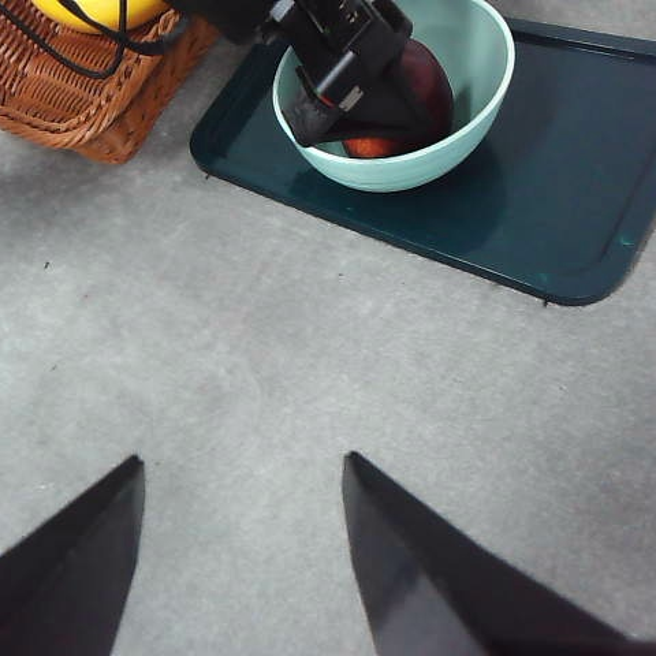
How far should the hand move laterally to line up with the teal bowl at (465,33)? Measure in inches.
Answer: Right 4.7 in
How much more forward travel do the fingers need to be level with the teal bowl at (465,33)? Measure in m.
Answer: Approximately 0.257 m
